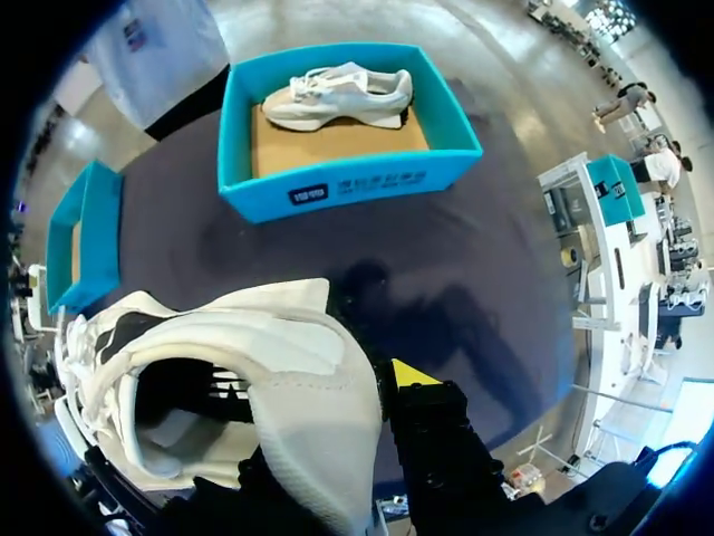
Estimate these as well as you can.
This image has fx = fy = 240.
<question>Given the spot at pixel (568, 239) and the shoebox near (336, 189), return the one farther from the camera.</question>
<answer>The farther one is the spot at pixel (568, 239).</answer>
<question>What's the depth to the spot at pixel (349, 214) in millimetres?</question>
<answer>Roughly 396 mm from the viewpoint.</answer>
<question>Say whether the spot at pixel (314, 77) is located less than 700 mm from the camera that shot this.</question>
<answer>yes</answer>
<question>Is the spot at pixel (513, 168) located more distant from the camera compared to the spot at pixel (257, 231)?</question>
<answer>yes</answer>
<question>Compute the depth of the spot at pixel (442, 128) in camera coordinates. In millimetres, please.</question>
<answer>362 mm or so.</answer>
